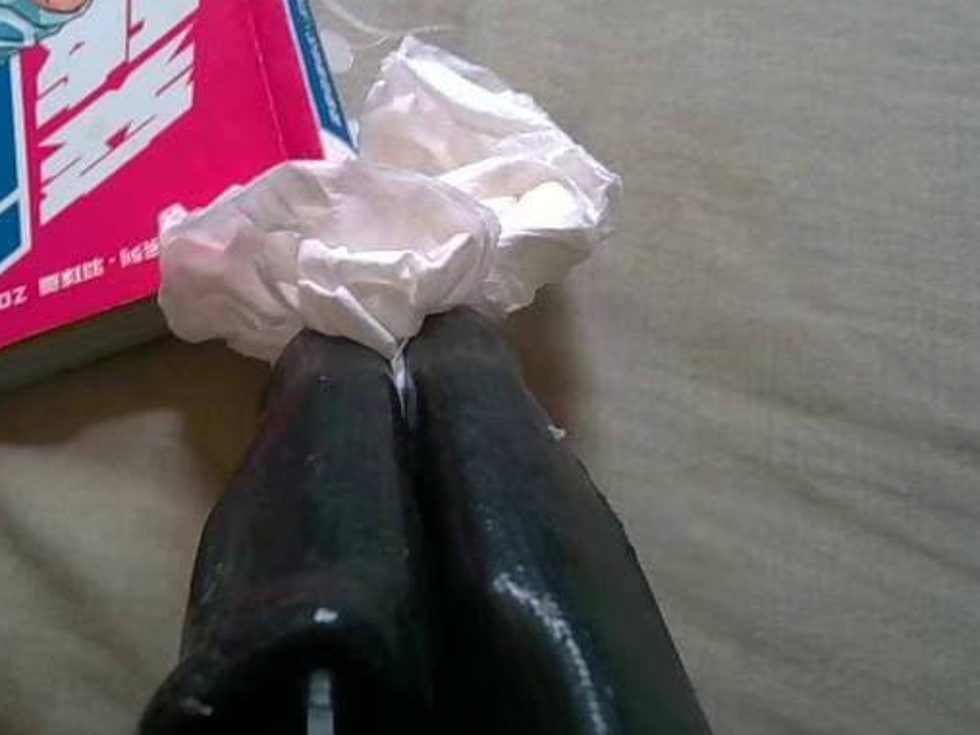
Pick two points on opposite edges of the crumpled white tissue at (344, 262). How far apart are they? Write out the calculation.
Real size: about 6.1 cm
Edge pixels: (231, 347), (545, 113)
Apparent size = sqrt((545 - 231)^2 + (347 - 113)^2) = 392 px
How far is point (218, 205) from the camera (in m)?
0.108
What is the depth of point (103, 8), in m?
0.136
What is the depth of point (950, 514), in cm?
10.0
